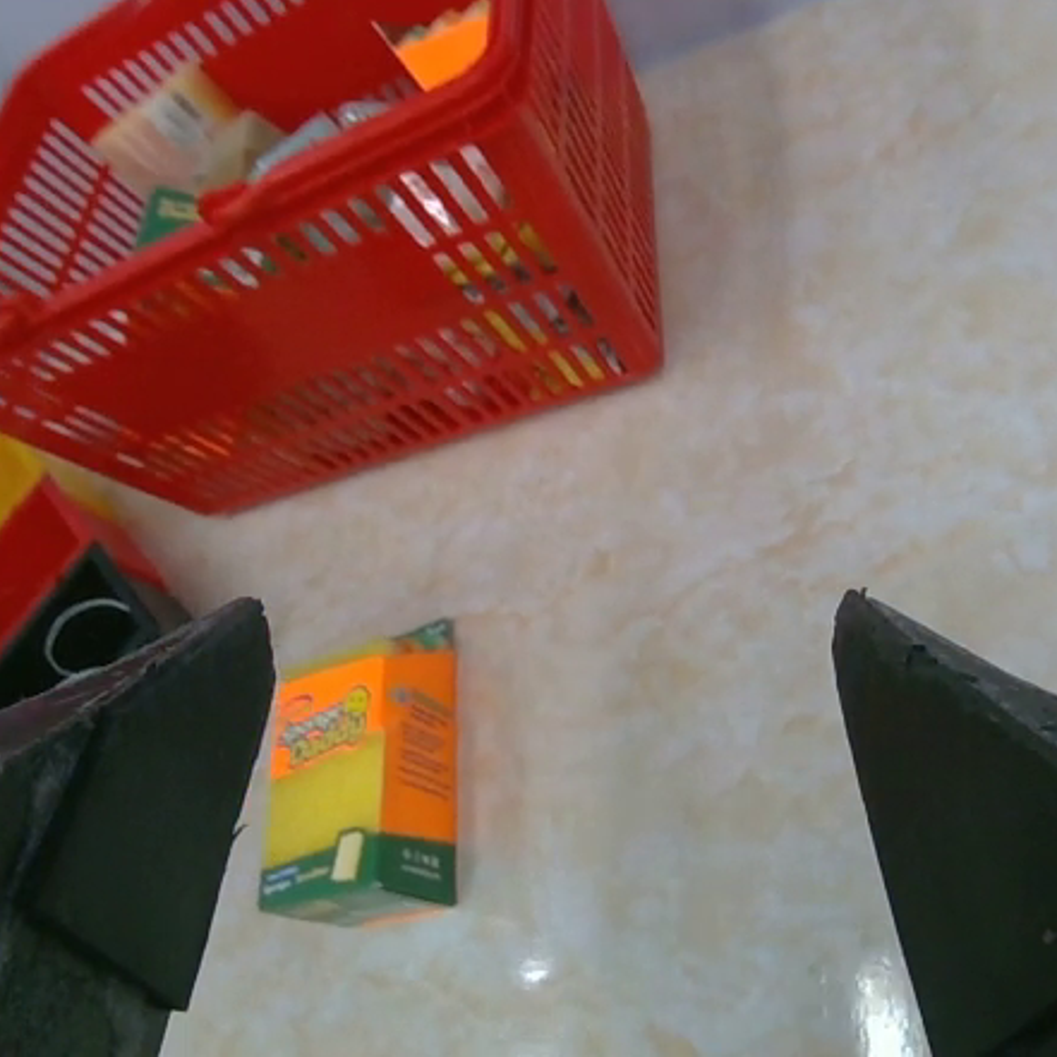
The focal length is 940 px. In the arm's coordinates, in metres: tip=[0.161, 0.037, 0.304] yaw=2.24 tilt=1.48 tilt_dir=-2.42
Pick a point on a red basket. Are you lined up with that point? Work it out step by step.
Red basket: pixel (437, 276)
Spot straight below the gripper: (915, 915)
Offset right in the picture ~ -0.151 m
Offset up in the picture ~ 0.286 m
Picture right, in the arm's axes = (cos(yaw), sin(yaw)) = (cos(2.24), sin(2.24)) = (-0.620, 0.784)
Picture up, in the arm's axes = (-sin(yaw), cos(yaw)) = (-0.784, -0.620)
Move = offset right * picture right + offset up * picture up = -0.151 * (-0.620, 0.784) + 0.286 * (-0.784, -0.620) = (-0.131, -0.296) m
Goal = tip + move = (0.161, 0.037) + (-0.131, -0.296) = (0.030, -0.259) m
Length of the move = sqrt((-0.131)**2 + (-0.296)**2) = 0.324 m
Lined up (within 0.02 m)? 0.324 >= 0.02, so no
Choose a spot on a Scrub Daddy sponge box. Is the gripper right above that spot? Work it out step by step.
Scrub Daddy sponge box: pixel (363, 758)
Spot straight below the gripper: (915, 915)
Offset right in the picture ~ -0.233 m
Offset up in the picture ~ 0.078 m
Picture right, in the arm's axes = (cos(yaw), sin(yaw)) = (cos(2.24), sin(2.24)) = (-0.620, 0.784)
Picture up, in the arm's axes = (-sin(yaw), cos(yaw)) = (-0.784, -0.620)
Move = offset right * picture right + offset up * picture up = -0.233 * (-0.620, 0.784) + 0.078 * (-0.784, -0.620) = (0.083, -0.231) m
Goal = tip + move = (0.161, 0.037) + (0.083, -0.231) = (0.244, -0.194) m
Length of the move = sqrt(0.083**2 + (-0.231)**2) = 0.245 m
Lined up (within 0.02 m)? 0.245 >= 0.02, so no
